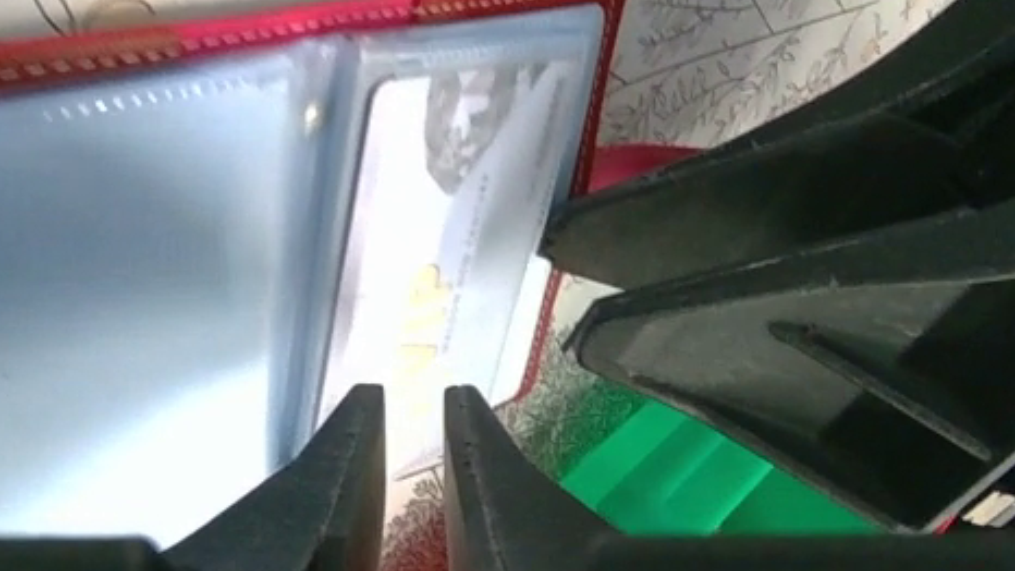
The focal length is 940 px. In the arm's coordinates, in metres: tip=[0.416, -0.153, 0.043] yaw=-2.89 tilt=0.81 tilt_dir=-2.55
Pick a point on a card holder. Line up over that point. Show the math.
Card holder: pixel (70, 236)
Going straight down, the gripper lands at: (337, 334)
Gap right in the image ≈ -0.040 m
Gap up in the image ≈ 0.039 m
Image right, in the arm's axes = (cos(yaw), sin(yaw)) = (cos(-2.89), sin(-2.89)) = (-0.969, -0.249)
Image up, in the arm's axes = (-sin(yaw), cos(yaw)) = (0.249, -0.969)
Move = gap right × image right + gap up × image up = -0.040 × (-0.969, -0.249) + 0.039 × (0.249, -0.969) = (0.048, -0.028) m
New position = tip + move = (0.416, -0.153) + (0.048, -0.028) = (0.464, -0.181) m
Distance to move = √(0.048² + (-0.028)²) = 0.056 m
Lined up to begin with (within 0.02 m)? 0.056 ≥ 0.02, so no
